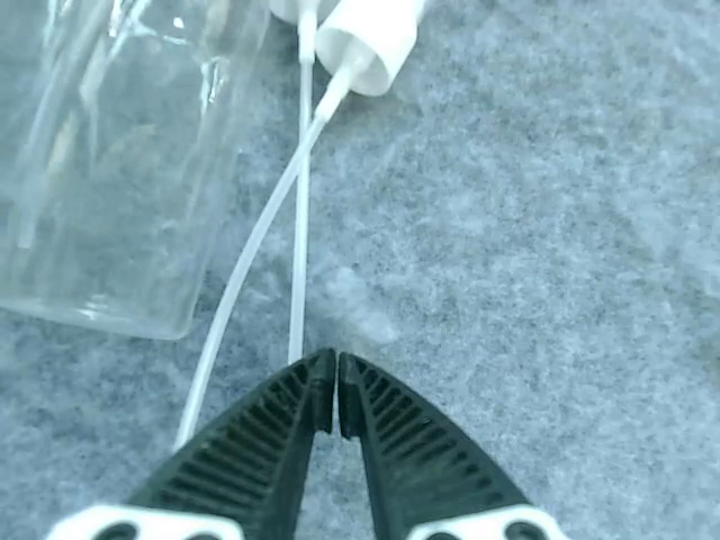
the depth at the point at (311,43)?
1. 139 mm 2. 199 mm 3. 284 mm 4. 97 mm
1. 139 mm
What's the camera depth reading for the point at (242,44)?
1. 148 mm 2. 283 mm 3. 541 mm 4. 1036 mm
1. 148 mm
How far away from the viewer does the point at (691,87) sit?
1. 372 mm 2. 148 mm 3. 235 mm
2. 148 mm
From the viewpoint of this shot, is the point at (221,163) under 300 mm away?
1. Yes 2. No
1. Yes
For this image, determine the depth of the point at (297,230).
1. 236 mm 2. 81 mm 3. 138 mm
3. 138 mm
